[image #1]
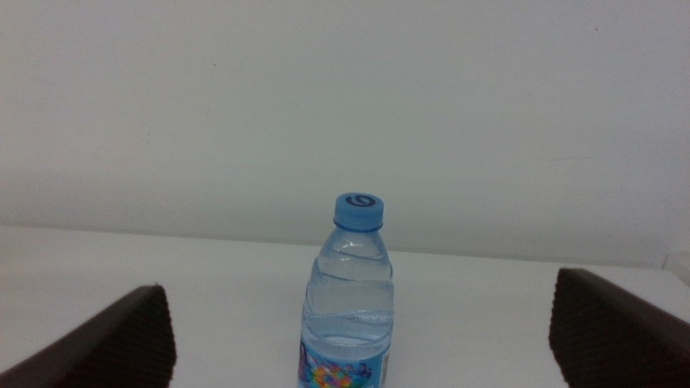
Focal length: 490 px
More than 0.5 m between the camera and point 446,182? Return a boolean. true
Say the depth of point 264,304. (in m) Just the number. 0.496
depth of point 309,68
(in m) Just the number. 0.590
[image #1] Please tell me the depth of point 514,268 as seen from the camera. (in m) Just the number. 0.614
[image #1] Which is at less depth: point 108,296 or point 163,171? point 108,296
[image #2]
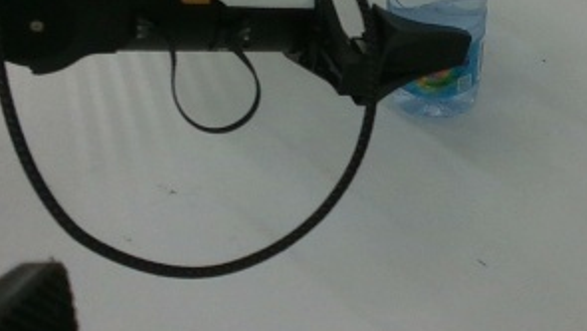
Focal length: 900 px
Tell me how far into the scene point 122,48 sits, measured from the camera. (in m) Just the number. 0.459
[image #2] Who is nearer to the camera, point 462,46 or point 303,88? point 462,46
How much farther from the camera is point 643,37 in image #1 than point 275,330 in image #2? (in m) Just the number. 0.092
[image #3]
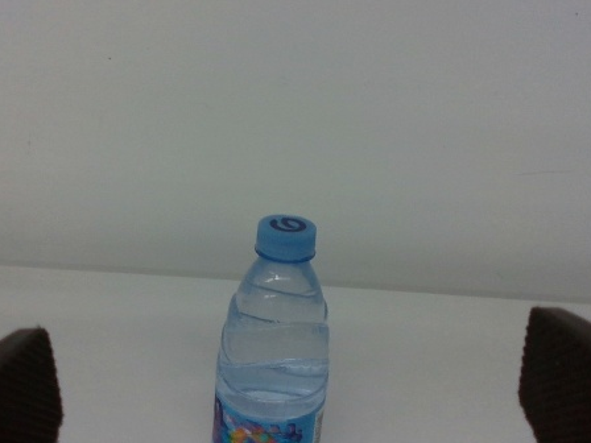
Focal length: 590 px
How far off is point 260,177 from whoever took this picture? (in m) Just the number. 0.632
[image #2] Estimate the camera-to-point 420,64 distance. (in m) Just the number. 0.506
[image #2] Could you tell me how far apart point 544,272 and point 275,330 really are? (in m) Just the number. 0.153
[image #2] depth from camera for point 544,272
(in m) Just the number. 0.503
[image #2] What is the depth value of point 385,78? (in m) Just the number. 0.493
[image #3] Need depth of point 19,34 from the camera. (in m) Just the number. 0.562
